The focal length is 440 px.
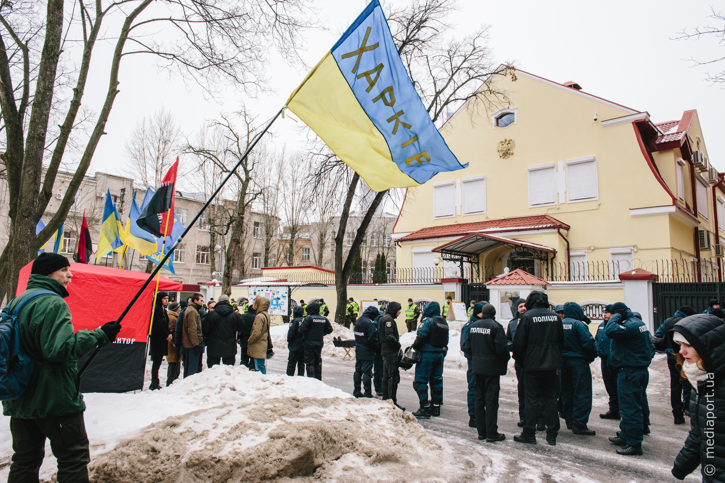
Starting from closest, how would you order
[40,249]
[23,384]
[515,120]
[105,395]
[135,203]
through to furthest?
[23,384], [105,395], [135,203], [40,249], [515,120]

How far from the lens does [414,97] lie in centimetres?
521

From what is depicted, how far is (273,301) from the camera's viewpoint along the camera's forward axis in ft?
71.9

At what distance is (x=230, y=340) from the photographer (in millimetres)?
9102

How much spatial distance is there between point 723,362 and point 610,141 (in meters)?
20.5

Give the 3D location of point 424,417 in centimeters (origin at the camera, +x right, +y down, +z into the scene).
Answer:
(100, 286, 721)

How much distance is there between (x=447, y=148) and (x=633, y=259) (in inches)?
696

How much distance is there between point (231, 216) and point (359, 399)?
65.7 ft

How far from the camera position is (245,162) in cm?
2550

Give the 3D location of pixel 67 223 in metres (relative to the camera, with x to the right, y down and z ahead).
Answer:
(-22.30, -1.32, 33.50)

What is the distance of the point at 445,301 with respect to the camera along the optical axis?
18.4 meters

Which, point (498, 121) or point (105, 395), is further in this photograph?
point (498, 121)

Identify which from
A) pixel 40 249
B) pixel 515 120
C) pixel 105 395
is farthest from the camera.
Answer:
pixel 515 120

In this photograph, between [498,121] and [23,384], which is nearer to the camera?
[23,384]

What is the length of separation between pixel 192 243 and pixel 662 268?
117ft

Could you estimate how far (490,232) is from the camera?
21.5 m

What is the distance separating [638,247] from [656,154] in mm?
5318

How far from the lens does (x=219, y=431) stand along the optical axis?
4.45m

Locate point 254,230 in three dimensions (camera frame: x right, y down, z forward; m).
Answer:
(-10.42, -1.04, 42.97)

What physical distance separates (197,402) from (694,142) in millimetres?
29213

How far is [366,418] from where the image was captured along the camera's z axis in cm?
548

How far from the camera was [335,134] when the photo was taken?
5215 millimetres

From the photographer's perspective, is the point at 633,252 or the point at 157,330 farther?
the point at 633,252
